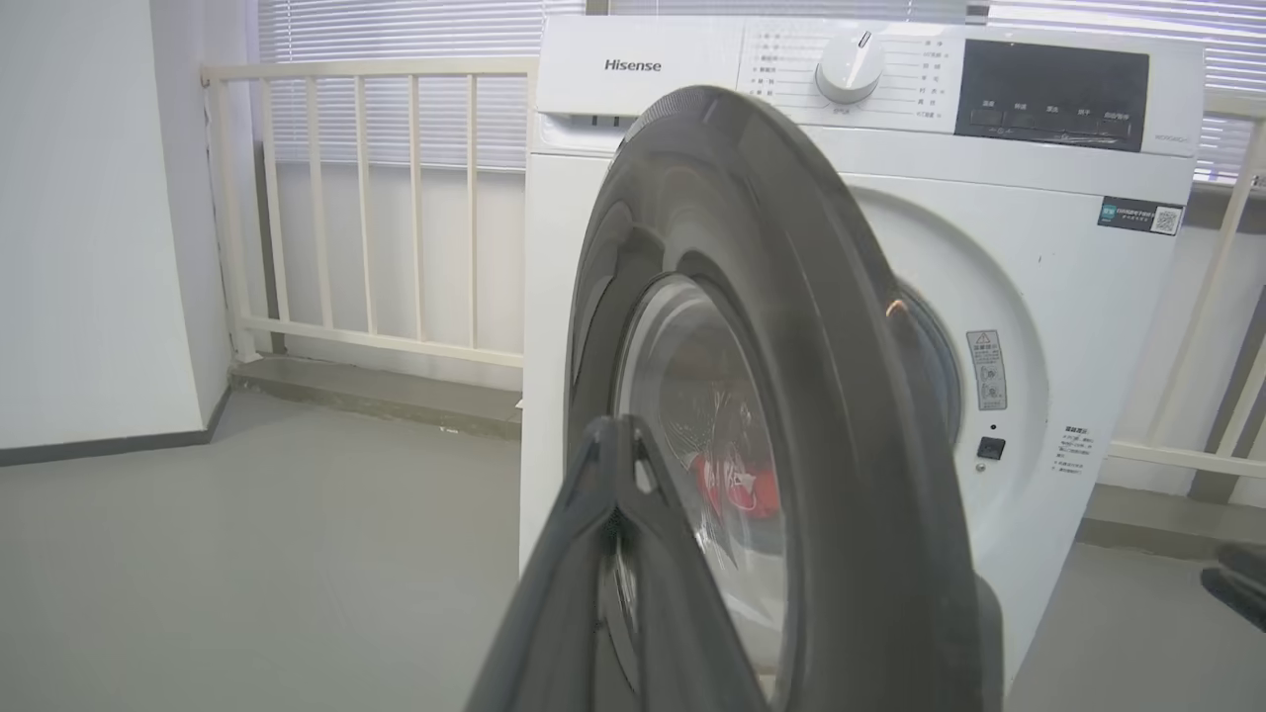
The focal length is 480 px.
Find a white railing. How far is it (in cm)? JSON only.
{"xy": [472, 67], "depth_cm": 139.8}
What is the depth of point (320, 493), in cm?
121.6
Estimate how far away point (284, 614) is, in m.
0.822
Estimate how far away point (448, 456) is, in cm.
147.9
